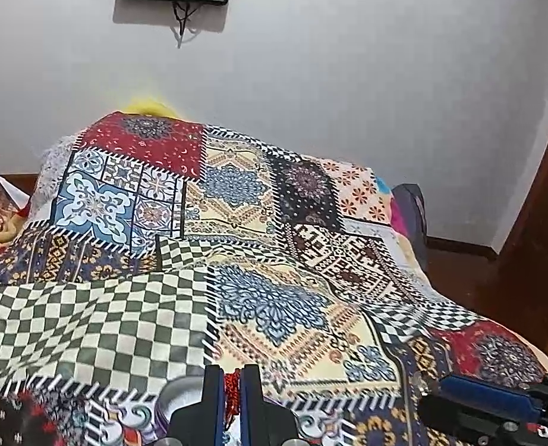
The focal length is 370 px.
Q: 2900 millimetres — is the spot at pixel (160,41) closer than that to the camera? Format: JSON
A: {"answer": true}
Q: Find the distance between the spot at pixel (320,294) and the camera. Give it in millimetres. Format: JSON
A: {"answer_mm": 398}
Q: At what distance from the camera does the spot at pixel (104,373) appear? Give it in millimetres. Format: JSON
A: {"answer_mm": 237}
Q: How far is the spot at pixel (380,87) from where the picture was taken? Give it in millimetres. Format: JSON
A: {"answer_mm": 1502}
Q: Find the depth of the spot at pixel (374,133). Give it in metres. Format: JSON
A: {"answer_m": 1.608}
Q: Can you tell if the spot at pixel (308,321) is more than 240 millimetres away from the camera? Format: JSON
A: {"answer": true}
